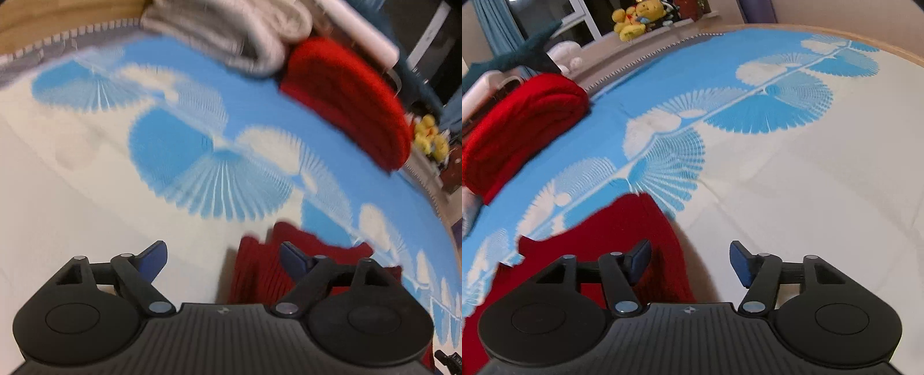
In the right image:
1. closer to camera: the bright red folded blanket at (x=519, y=127) or the dark red knit garment at (x=624, y=230)? Reply in plain English.
Between the dark red knit garment at (x=624, y=230) and the bright red folded blanket at (x=519, y=127), the nearer to the camera turns out to be the dark red knit garment.
2. Please report the distance between the lens and the spot at pixel (x=841, y=203). Roughly is fine. Reply in plain English.
Seen from the camera, the spot at pixel (x=841, y=203) lies at a depth of 182 mm.
3. How do the spot at pixel (x=779, y=167) and the spot at pixel (x=788, y=127) compare, which is closer to the camera? Reply in plain English.
In this photo, of the spot at pixel (x=779, y=167) and the spot at pixel (x=788, y=127), the one closer to the camera is the spot at pixel (x=779, y=167).
4. Work out how far the bright red folded blanket at (x=519, y=127) is from the spot at pixel (x=675, y=109). Roughly is fine. Reply in plain English.
distance from the bright red folded blanket at (x=519, y=127) to the spot at pixel (x=675, y=109) is roughly 540 mm
5. How far apart, point to point, are the spot at pixel (x=560, y=102) and the dark red knit garment at (x=624, y=230)? Roughly is fine. Reply in plain English.
As the crow flies, the spot at pixel (x=560, y=102) to the dark red knit garment at (x=624, y=230) is 615 mm.
6. Any idea how far the spot at pixel (x=801, y=271) is from the spot at pixel (x=619, y=122)? Roughly is fine. Reply in plain English.
A string stretched from the spot at pixel (x=801, y=271) to the spot at pixel (x=619, y=122) would measure 523 mm.
7. Okay, the spot at pixel (x=675, y=109) versus the spot at pixel (x=801, y=271): which one's closer to the camera? Reply in plain English.
Between the spot at pixel (x=801, y=271) and the spot at pixel (x=675, y=109), the nearer to the camera turns out to be the spot at pixel (x=801, y=271).
8. What's the distance from my viewpoint to the spot at pixel (x=619, y=122)? Roughly is fine. Reply in plain English.
From where the picture was taken, the spot at pixel (x=619, y=122) is about 501 mm away.
